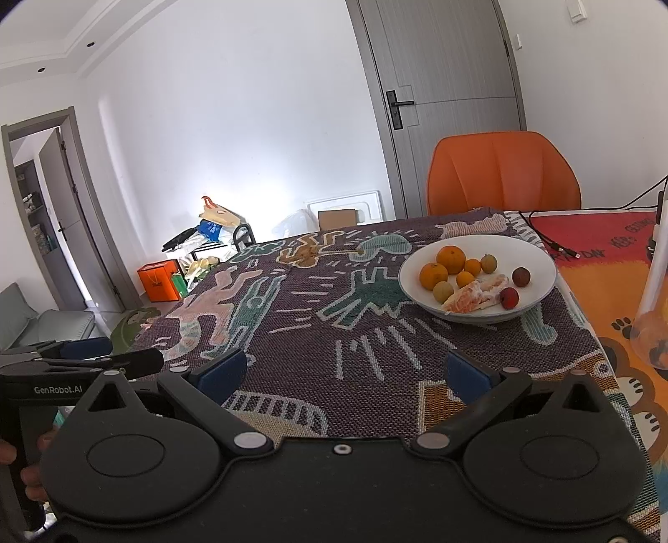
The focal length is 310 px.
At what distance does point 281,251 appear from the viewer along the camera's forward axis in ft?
2.256

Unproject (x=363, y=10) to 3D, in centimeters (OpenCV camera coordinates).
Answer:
(12.0, -154.1, 132.2)

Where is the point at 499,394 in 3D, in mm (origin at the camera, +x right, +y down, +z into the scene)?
(41, 31, 71)

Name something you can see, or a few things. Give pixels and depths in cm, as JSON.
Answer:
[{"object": "orange-red printed mat", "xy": [600, 246], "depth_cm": 41.3}, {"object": "shallow white ceramic bowl", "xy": [538, 267], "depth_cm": 35.4}]

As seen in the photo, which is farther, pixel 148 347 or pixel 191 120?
pixel 191 120

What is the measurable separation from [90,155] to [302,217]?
82.61 inches

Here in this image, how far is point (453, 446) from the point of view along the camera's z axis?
5.3 cm

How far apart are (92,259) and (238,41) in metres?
2.343

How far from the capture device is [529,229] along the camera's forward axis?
0.495 meters

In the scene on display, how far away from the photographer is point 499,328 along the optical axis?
31.7 centimetres

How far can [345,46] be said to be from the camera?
1463mm

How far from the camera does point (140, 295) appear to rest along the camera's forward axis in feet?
8.297

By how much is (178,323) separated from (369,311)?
344 mm

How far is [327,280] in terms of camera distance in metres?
0.510

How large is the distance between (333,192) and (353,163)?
0.227 m

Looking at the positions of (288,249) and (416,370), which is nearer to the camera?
(416,370)

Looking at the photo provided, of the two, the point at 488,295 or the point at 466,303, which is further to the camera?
the point at 488,295

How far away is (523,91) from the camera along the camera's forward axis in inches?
52.25
